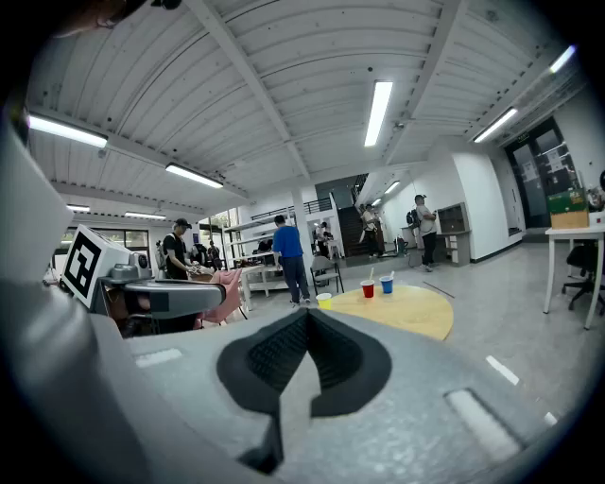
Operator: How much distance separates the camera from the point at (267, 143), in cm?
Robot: 234.1 cm
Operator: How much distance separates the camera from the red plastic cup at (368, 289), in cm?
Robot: 71.2 cm
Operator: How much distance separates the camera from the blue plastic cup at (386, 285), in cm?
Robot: 69.9 cm
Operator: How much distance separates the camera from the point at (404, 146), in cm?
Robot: 275.8 cm
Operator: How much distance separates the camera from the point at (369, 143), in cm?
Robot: 205.3 cm
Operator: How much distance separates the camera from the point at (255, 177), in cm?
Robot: 348.2 cm
